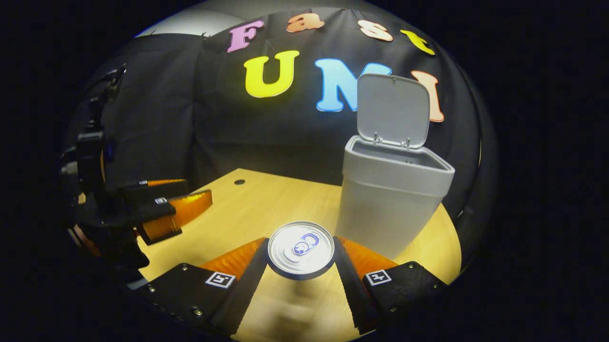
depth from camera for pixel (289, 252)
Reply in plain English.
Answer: Around 12 cm.
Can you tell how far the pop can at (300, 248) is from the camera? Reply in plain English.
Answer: Maybe 12 cm.
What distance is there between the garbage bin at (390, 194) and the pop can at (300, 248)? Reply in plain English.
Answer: It's about 16 cm.
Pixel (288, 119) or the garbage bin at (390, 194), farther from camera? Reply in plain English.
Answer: Pixel (288, 119).
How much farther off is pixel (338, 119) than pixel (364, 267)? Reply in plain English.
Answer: Depth difference is 49 cm.
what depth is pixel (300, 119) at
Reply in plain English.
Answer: That's 61 cm.
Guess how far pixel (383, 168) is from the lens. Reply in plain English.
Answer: 19 cm or so.
